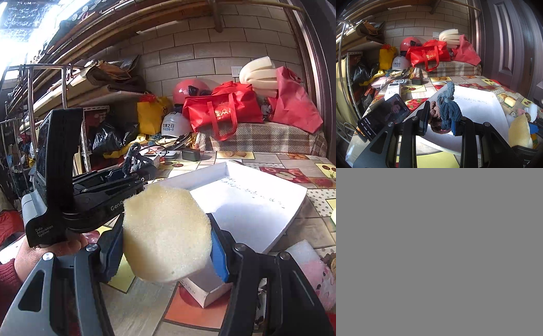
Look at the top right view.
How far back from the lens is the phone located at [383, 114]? approx. 0.151 metres
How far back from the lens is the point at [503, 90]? approx. 0.428 metres
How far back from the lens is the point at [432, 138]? approx. 0.157 metres
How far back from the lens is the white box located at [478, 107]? approx. 0.279 metres
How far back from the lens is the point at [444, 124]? approx. 0.080 metres
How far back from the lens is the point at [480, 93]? approx. 0.335 metres
